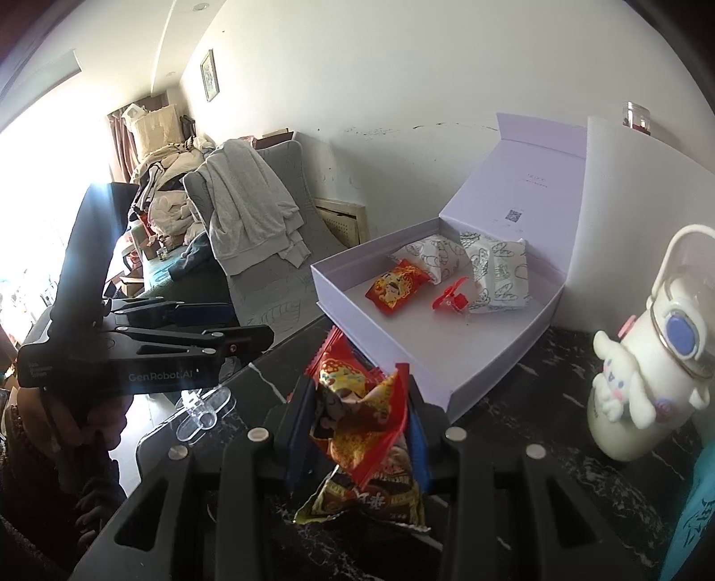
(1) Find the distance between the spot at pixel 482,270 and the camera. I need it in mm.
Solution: approx. 279 millimeters
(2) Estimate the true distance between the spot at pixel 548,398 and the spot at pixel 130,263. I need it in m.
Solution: approx. 3.083 meters
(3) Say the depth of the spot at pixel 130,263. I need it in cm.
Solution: approx. 203.4 centimeters
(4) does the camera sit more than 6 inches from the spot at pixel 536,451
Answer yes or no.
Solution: no
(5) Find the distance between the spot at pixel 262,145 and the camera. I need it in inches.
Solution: approx. 34.5 inches
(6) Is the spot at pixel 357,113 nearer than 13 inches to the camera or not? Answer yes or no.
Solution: no
